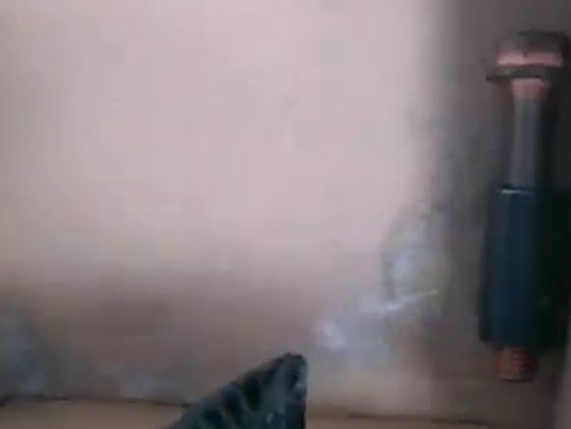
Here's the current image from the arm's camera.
Input: What is the distance between the camera and the cardboard box seen at (x=142, y=80)?
Output: 0.199 m
Input: Relative to the camera, is the sleeve seen at (x=525, y=243) nearer than the surface at (x=289, y=332)? Yes or no?
Output: yes
Input: Estimate the real-world distance between the cardboard box seen at (x=142, y=80) and the surface at (x=440, y=260).
Output: 0.086 m
